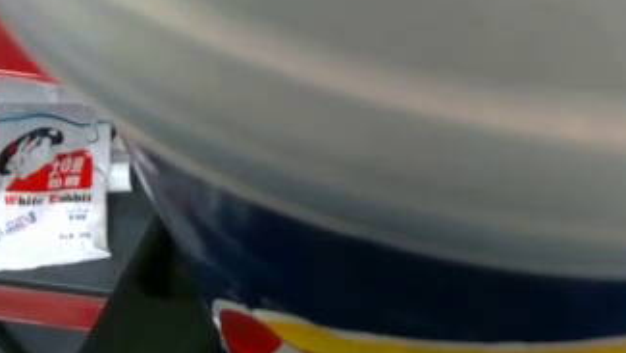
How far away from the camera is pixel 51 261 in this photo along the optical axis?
64.3 centimetres

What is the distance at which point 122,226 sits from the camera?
0.673m

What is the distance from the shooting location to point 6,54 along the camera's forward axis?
0.972 feet

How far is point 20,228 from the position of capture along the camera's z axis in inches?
25.40

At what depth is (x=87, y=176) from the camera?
25.93 inches

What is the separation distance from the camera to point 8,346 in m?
0.985

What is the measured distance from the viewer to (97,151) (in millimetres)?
667

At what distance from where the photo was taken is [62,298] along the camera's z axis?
2.110ft
